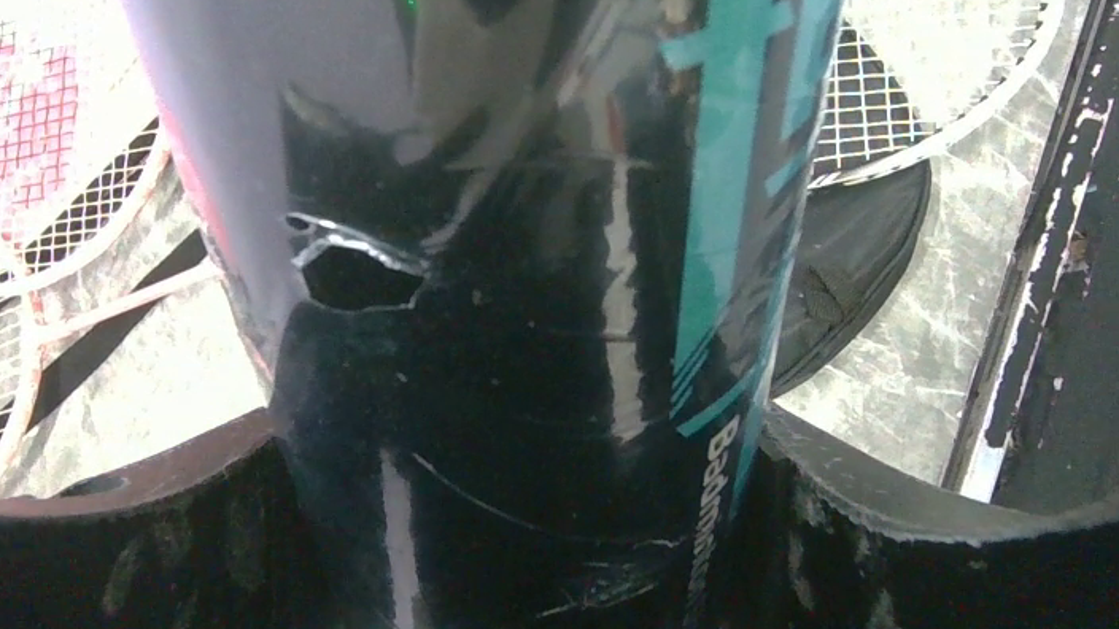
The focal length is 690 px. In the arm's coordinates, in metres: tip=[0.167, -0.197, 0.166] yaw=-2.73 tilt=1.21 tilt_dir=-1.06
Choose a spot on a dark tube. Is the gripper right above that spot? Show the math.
Dark tube: at (490, 86)
Where the gripper would land: (542, 362)
Gap right in the image ≈ 0.025 m, ignoring height (the point only appears left of the landing spot because of the viewpoint)
Gap up in the image ≈ 0.000 m
Image right, in the arm's axes = (cos(yaw), sin(yaw)) = (cos(-2.73), sin(-2.73)) = (-0.916, -0.400)
Image up, in the arm's axes = (-sin(yaw), cos(yaw)) = (0.400, -0.916)
Move = gap right × image right + gap up × image up = 0.025 × (-0.916, -0.400) + 0.000 × (0.400, -0.916) = (-0.023, -0.010) m
Target = tip + move = (0.167, -0.197) + (-0.023, -0.010) = (0.144, -0.207) m
Distance to move = √((-0.023)² + (-0.010)²) = 0.025 m
Lined up (within 0.02 m)? 0.025 ≥ 0.02, so no
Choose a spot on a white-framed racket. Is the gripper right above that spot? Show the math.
White-framed racket: at (952, 7)
Where the gripper would land: (542, 362)
Gap right in the image ≈ 0.143 m
Gap up in the image ≈ 0.181 m
Image right, in the arm's axes = (cos(yaw), sin(yaw)) = (cos(-2.73), sin(-2.73)) = (-0.916, -0.400)
Image up, in the arm's axes = (-sin(yaw), cos(yaw)) = (0.400, -0.916)
Move = gap right × image right + gap up × image up = 0.143 × (-0.916, -0.400) + 0.181 × (0.400, -0.916) = (-0.059, -0.223) m
Target = tip + move = (0.167, -0.197) + (-0.059, -0.223) = (0.108, -0.420) m
Distance to move = √((-0.059)² + (-0.223)²) = 0.231 m
Lined up (within 0.02 m)? 0.231 ≥ 0.02, so no
